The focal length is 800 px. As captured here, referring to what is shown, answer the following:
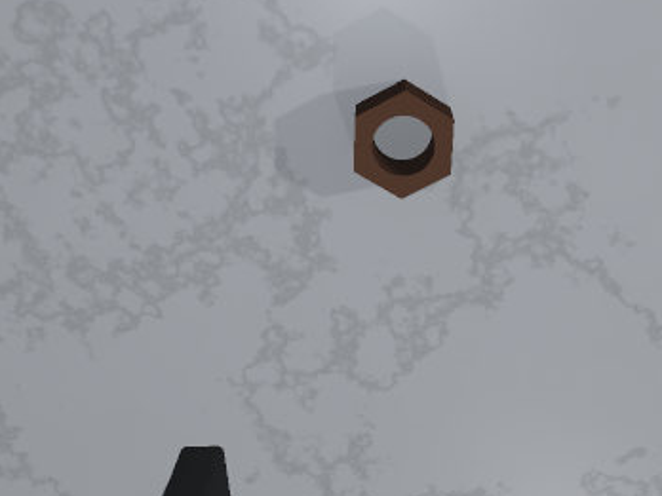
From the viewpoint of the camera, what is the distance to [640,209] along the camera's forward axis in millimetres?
282

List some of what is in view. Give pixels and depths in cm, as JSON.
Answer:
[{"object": "nut", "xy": [413, 168], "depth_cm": 26.9}]

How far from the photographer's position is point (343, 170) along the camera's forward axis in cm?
28.2

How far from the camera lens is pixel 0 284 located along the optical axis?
1.014 ft

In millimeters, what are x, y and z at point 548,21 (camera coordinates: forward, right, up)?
(256, 71, 74)

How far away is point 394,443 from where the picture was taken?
0.33 meters

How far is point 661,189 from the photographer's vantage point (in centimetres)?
27.8

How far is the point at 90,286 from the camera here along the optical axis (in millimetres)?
307

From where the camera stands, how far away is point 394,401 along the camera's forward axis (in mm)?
322

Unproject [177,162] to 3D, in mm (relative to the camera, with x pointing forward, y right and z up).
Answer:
(285, -53, 30)

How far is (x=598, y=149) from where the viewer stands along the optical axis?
27.3 cm
